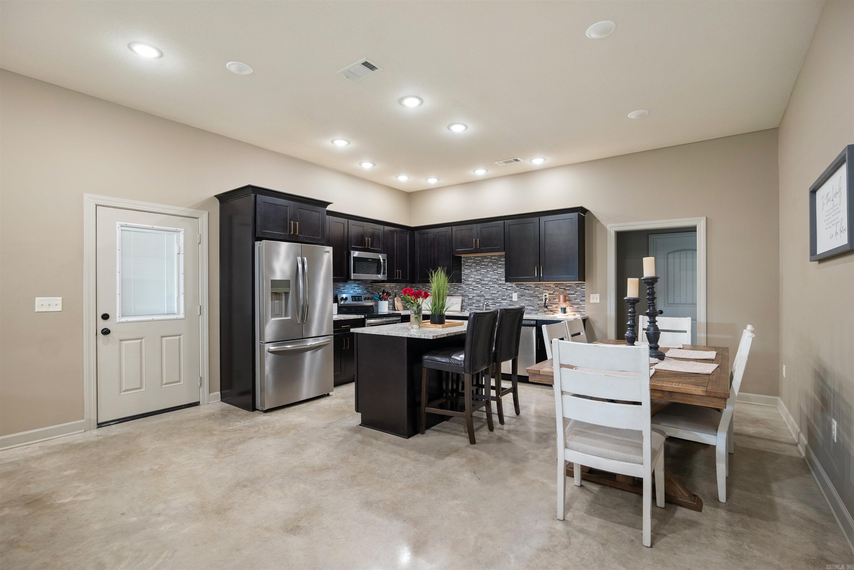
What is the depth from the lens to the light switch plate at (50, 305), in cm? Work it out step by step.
Opposite edges: (35, 304), (61, 304)
Actual size parallel to the image plane ~ 23.1 cm
Size in pixels = 61 - 35 = 26 px
Focal length ~ 380 px
Depth = focal length * actual size / size in pixels = 380 * 23.1 / 26 = 337.6 cm
